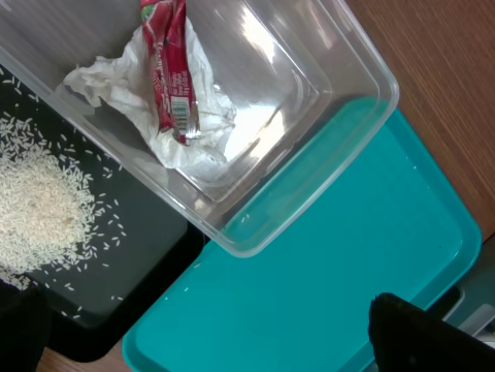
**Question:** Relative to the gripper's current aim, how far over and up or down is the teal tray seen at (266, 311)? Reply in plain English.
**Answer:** 0.067 meters to the right and 0.246 meters down in the gripper's own frame.

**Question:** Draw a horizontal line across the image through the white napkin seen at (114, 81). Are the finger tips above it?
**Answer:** No.

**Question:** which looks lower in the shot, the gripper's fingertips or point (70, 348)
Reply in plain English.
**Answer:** Point (70, 348) is lower in the shot.

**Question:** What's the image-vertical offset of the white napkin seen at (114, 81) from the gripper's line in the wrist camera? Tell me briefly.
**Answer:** A correction of 0.031 meters up.

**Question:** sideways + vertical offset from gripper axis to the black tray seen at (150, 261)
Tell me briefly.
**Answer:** Go 0.067 meters to the left and 0.159 meters down.

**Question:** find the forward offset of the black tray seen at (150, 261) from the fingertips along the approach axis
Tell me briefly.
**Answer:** Approx. 0.218 meters.

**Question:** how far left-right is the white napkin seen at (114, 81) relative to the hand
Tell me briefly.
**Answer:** About 0.076 meters to the left.

